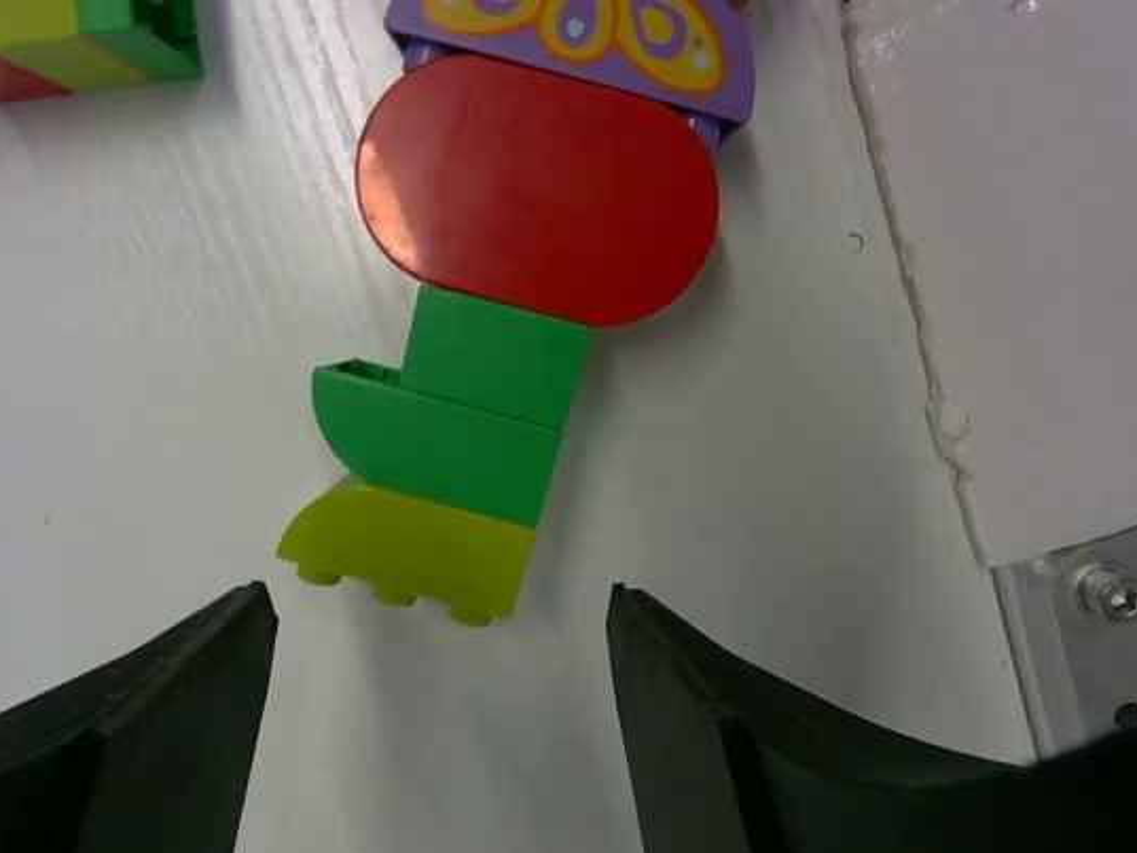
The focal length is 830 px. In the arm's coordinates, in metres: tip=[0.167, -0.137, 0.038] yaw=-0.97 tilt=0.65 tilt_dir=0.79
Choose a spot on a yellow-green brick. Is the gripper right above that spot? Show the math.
Yellow-green brick: pixel (37, 37)
Spot straight below the gripper: (447, 594)
Error right in the picture ≈ -0.070 m
Error up in the picture ≈ 0.099 m
Picture right, in the arm's axes = (cos(yaw), sin(yaw)) = (cos(-0.97), sin(-0.97)) = (0.565, -0.825)
Picture up, in the arm's axes = (-sin(yaw), cos(yaw)) = (0.825, 0.565)
Move = error right × picture right + error up × picture up = -0.070 × (0.565, -0.825) + 0.099 × (0.825, 0.565) = (0.042, 0.114) m
New position = tip + move = (0.167, -0.137) + (0.042, 0.114) = (0.209, -0.023) m
Distance to move = √(0.042² + 0.114²) = 0.121 m
Lined up (within 0.02 m)? 0.121 ≥ 0.02, so no
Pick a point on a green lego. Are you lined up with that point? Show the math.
Green lego: pixel (479, 354)
Spot straight below the gripper: (447, 594)
Error right in the picture ≈ 0.007 m
Error up in the picture ≈ 0.045 m
Picture right, in the arm's axes = (cos(yaw), sin(yaw)) = (cos(-0.97), sin(-0.97)) = (0.565, -0.825)
Picture up, in the arm's axes = (-sin(yaw), cos(yaw)) = (0.825, 0.565)
Move = error right × picture right + error up × picture up = 0.007 × (0.565, -0.825) + 0.045 × (0.825, 0.565) = (0.041, 0.020) m
New position = tip + move = (0.167, -0.137) + (0.041, 0.020) = (0.208, -0.117) m
Distance to move = √(0.041² + 0.020²) = 0.046 m
Lined up (within 0.02 m)? 0.046 ≥ 0.02, so no
